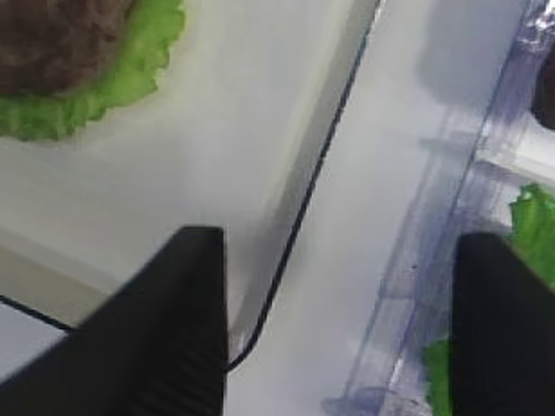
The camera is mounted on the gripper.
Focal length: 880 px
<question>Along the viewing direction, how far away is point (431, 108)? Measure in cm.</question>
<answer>Relative to the camera, point (431, 108) sits at a depth of 33.4cm.</answer>
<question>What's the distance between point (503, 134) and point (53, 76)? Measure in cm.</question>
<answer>The distance of point (503, 134) from point (53, 76) is about 16.9cm.</answer>
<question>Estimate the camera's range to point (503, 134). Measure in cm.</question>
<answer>Relative to the camera, point (503, 134) sits at a depth of 32.8cm.</answer>
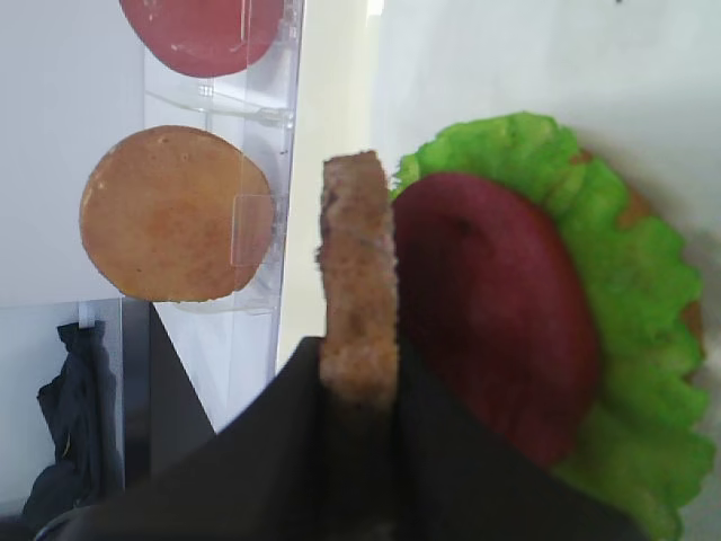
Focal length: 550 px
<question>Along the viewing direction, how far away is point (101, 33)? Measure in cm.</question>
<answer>Relative to the camera, point (101, 33) sits at a depth of 64.8cm.</answer>
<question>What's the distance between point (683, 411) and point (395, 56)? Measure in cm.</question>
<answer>The distance of point (683, 411) from point (395, 56) is about 14.7cm.</answer>
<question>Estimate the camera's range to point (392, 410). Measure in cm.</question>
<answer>Relative to the camera, point (392, 410) sits at a depth of 9.7cm.</answer>
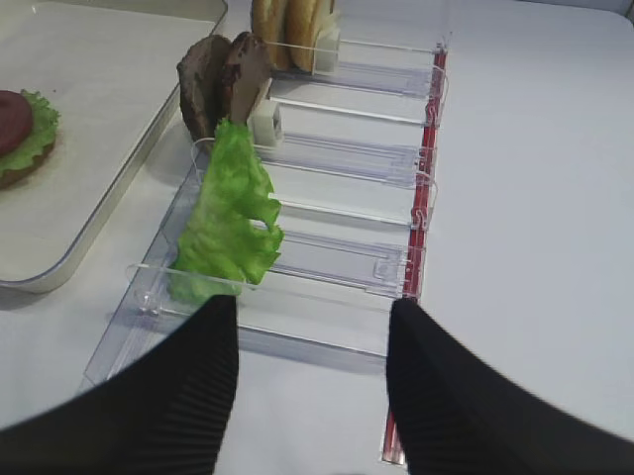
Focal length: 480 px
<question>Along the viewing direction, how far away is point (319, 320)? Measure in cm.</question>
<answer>Relative to the camera, point (319, 320) sits at a depth of 31.4cm.</answer>
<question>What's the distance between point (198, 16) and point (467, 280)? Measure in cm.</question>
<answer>The distance of point (198, 16) from point (467, 280) is about 40.4cm.</answer>
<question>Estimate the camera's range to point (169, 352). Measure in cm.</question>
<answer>Relative to the camera, point (169, 352) sits at a depth of 8.7cm.</answer>
